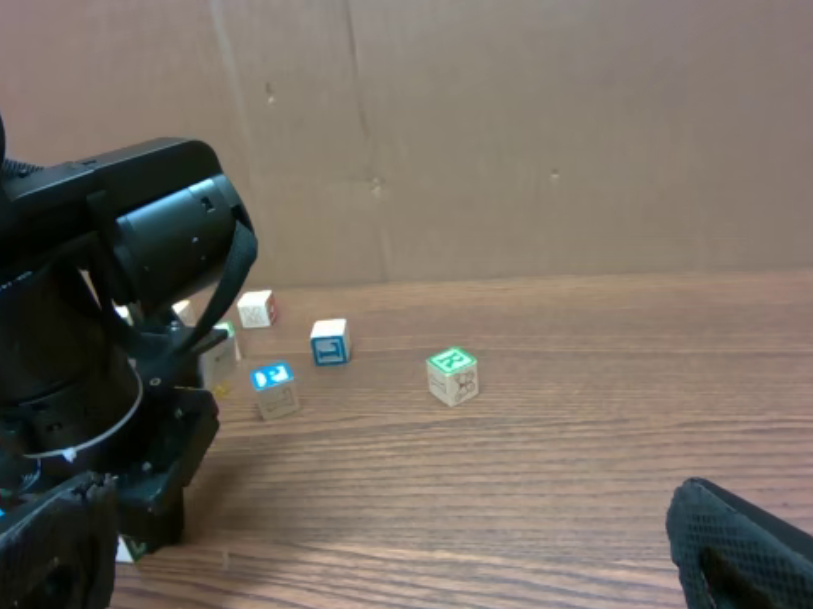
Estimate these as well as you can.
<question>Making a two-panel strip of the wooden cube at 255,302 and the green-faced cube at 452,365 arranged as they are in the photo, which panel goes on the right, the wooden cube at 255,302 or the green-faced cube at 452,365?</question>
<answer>The green-faced cube.</answer>
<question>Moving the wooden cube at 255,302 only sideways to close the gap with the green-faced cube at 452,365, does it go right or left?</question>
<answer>Right.</answer>
